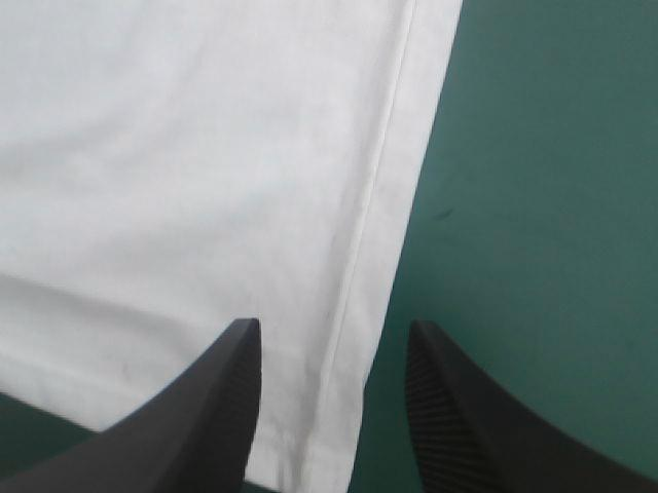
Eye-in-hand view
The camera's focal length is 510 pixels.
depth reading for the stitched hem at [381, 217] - 21.0 centimeters
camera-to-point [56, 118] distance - 22.6 centimeters
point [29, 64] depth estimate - 22.8 centimeters
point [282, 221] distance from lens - 21.4 centimeters
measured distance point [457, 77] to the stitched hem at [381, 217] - 6.6 centimeters
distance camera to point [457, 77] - 21.2 centimeters
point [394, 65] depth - 21.1 centimeters
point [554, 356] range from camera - 20.3 centimeters
